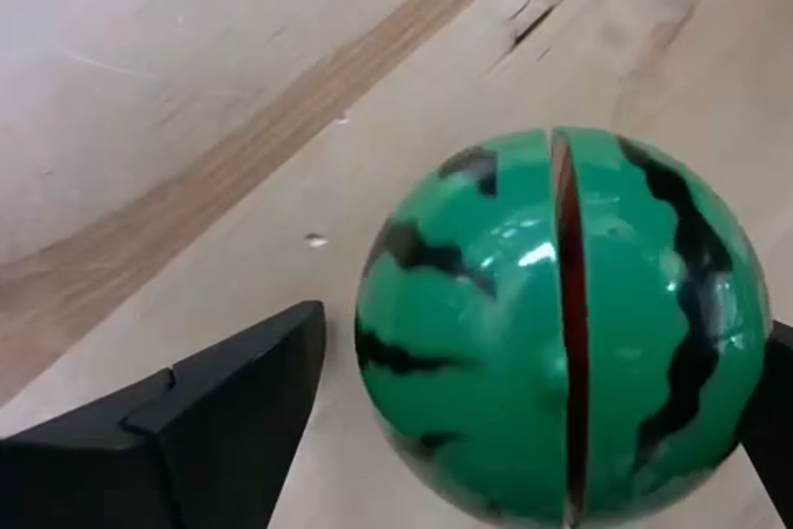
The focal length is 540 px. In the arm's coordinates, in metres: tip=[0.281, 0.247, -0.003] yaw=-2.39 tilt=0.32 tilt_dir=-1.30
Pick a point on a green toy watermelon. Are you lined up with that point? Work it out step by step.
Green toy watermelon: pixel (564, 316)
Where the gripper would land: (527, 329)
Error right in the picture ≈ -0.005 m (measured in the arm's xy plane; from this camera angle, the point appears right of the landing spot)
Error up in the picture ≈ 0.011 m
Picture right, in the arm's axes = (cos(yaw), sin(yaw)) = (cos(-2.39), sin(-2.39)) = (-0.731, -0.683)
Picture up, in the arm's axes = (-sin(yaw), cos(yaw)) = (0.683, -0.731)
Move = error right × picture right + error up × picture up = -0.005 × (-0.731, -0.683) + 0.011 × (0.683, -0.731) = (0.011, -0.005) m
Target = tip + move = (0.281, 0.247) + (0.011, -0.005) = (0.292, 0.242) m
Distance to move = √(0.011² + (-0.005)²) = 0.012 m
Lined up (within 0.02 m)? 0.012 < 0.02, so yes
